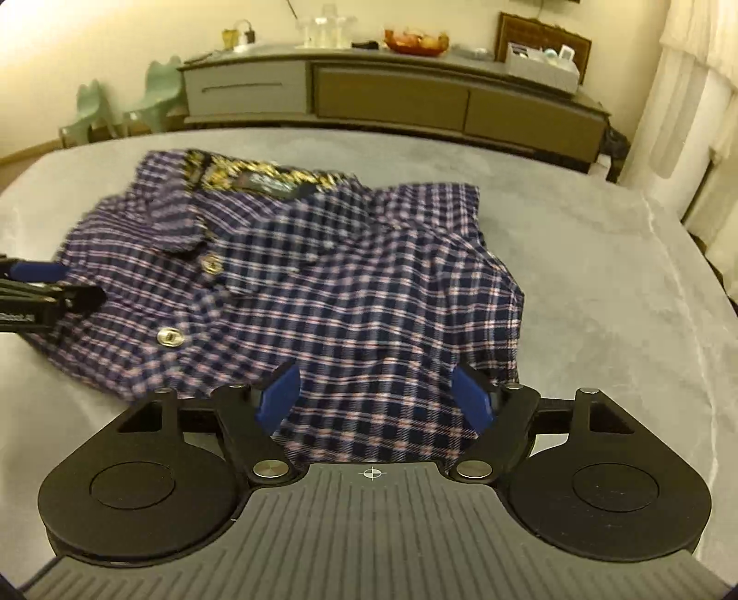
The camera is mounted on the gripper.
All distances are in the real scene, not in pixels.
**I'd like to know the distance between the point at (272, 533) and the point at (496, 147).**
I'd say 137.1 cm.

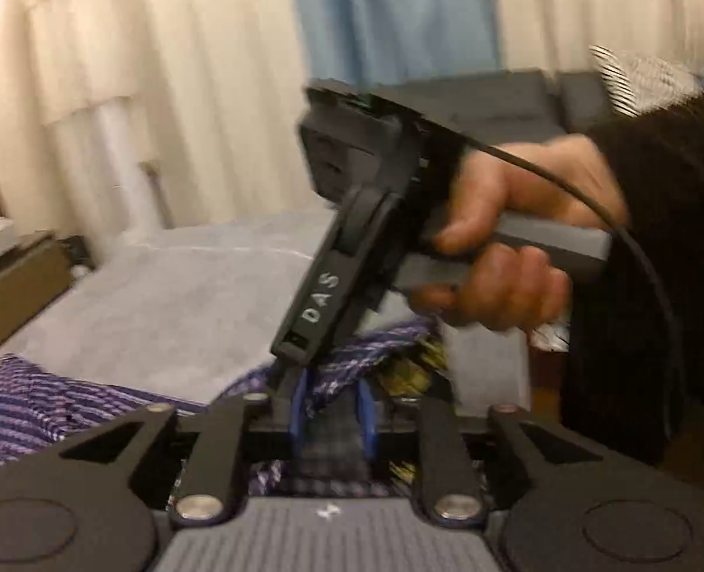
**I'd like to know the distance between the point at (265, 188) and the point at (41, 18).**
I'd say 133.4 cm.

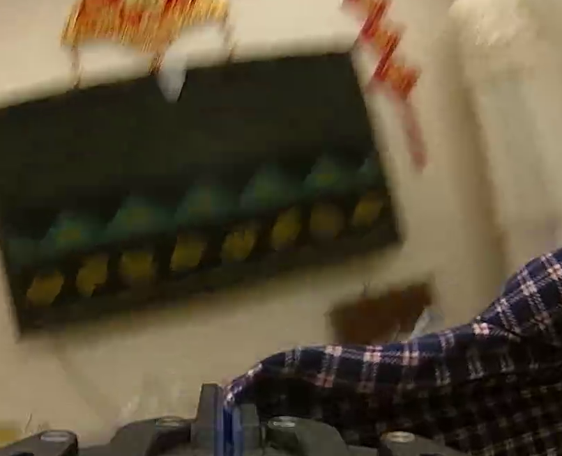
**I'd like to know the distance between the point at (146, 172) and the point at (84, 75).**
I'd say 43.4 cm.

